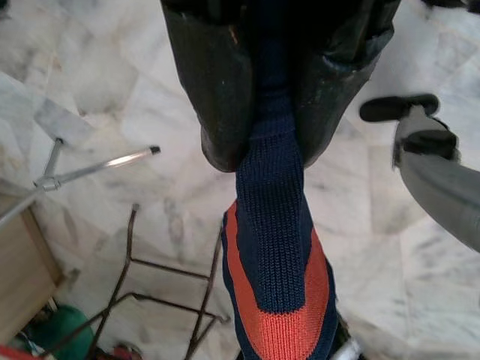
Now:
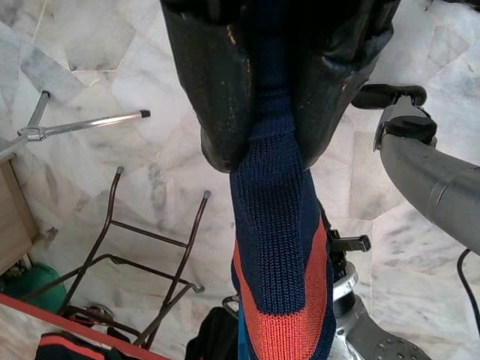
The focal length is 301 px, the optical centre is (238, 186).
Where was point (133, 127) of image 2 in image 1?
[145, 164]
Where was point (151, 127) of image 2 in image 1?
[162, 163]
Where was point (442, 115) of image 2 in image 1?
[459, 121]
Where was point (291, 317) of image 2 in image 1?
moved
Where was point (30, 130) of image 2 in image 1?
[46, 179]
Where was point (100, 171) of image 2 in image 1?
[116, 209]
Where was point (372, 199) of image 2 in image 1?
[395, 213]
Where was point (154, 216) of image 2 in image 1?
[173, 249]
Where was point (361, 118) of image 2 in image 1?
[374, 133]
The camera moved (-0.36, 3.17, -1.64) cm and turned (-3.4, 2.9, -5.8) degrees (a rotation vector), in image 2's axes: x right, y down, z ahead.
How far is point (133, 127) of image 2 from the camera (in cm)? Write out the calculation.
Same point in image 1: (145, 164)
Lens distortion: small
Without the rotation = (145, 164) rotated by (3.4, -2.9, 5.8) degrees = (131, 135)
Disparity in y = 135 - 127 = 8 px, too small to triangulate
Estimated depth: about 108.5 cm
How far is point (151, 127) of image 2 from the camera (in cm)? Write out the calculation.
Same point in image 1: (162, 163)
Lens distortion: small
Without the rotation = (162, 163) rotated by (3.4, -2.9, 5.8) degrees = (149, 136)
Disparity in y = 136 - 127 = 9 px, too small to triangulate
Estimated depth: about 106.6 cm
